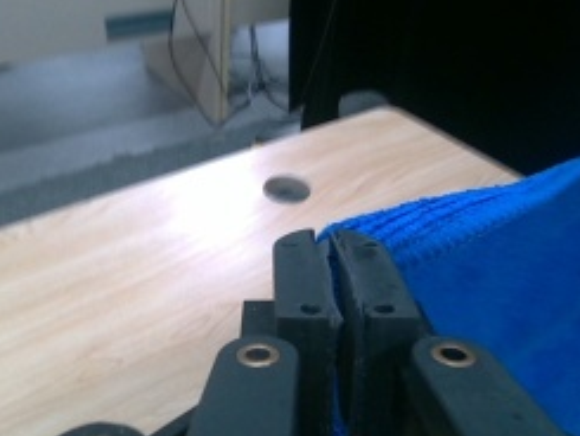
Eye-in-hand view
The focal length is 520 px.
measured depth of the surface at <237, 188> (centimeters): 53
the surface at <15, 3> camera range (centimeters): 129
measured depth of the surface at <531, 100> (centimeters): 126
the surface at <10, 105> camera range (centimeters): 177
